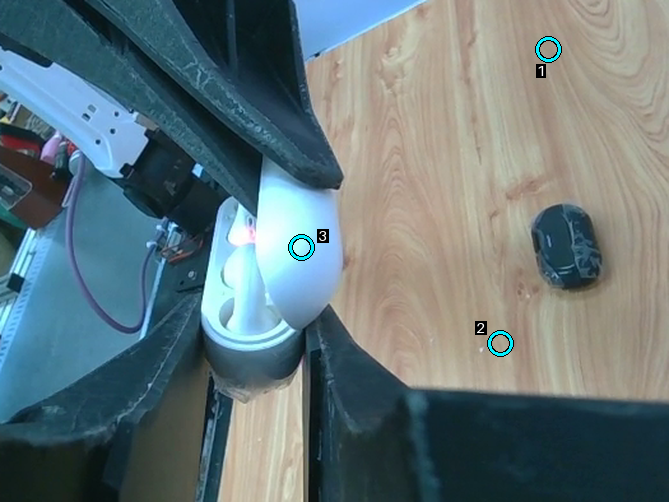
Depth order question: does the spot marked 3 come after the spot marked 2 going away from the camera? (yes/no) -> no
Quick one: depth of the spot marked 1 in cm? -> 52.4
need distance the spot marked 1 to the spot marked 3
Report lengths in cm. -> 49.5
